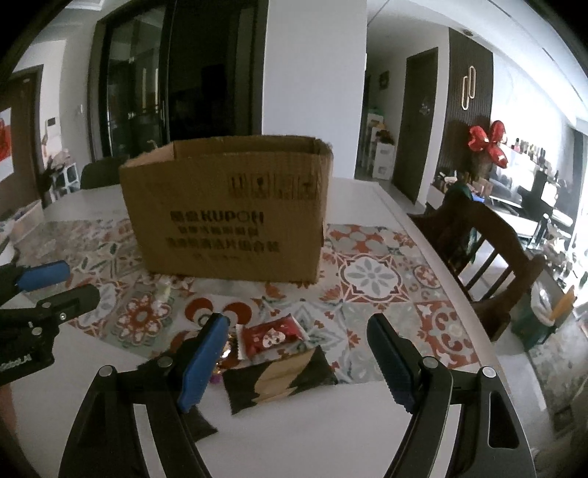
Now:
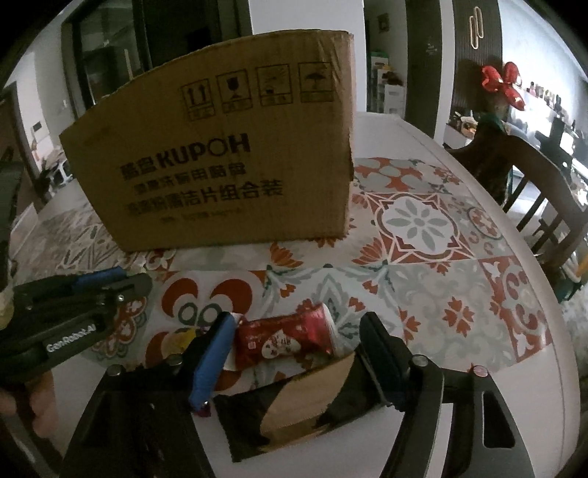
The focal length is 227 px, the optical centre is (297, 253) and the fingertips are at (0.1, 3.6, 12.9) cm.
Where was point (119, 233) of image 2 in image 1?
[154, 257]
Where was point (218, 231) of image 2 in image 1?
[230, 269]
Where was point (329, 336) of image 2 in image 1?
[300, 338]
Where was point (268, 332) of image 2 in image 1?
[264, 331]
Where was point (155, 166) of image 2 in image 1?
[198, 218]
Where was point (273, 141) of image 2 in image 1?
[277, 219]
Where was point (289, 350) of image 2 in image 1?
[278, 340]
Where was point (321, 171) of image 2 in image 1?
[304, 241]
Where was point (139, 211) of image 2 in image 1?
[176, 245]
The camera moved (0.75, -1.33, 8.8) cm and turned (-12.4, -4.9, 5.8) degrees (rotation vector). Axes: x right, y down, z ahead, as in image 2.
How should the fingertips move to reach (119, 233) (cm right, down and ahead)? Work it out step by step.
Same point in image 1: (154, 257)
Lens distortion: too large to triangulate
Depth ≈ 17.0 cm
Right of the camera ≈ -17.3 cm
Down from the camera ≈ -1.9 cm
From the fingertips = (right, down, depth) - fingertips = (-17.3, -1.9, 17.0) - (0.1, 3.6, 12.9) = (-17.4, -5.5, 4.1) cm
If I closed now, would that point be between the fingertips? no
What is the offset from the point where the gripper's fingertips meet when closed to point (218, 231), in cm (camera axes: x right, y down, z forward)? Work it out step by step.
Same point in image 1: (230, 269)
Lens distortion: small
Corrected for the turn = (230, 269) rotated by (12.4, 4.9, -5.8) degrees = (250, 226)
Shift in x = 250 - 218 = 32 px
Pixels from centre = 250 - 297 = -47 px
Depth = (focal length · move right - pixels from centre · move ahead) / shift = (227 · 0.75 - (-47) · 8.8) / 32 = (170.25 - (-413.6)) / 32 = 583.85 / 32 = 18.2 cm
Right of the camera ≈ -6.6 cm
Down from the camera ≈ -1.9 cm
From the fingertips = (right, down, depth) - fingertips = (-6.6, -1.9, 18.2) - (0.1, 3.6, 12.9) = (-6.7, -5.5, 5.3) cm
If I closed now, would that point be between the fingertips? no
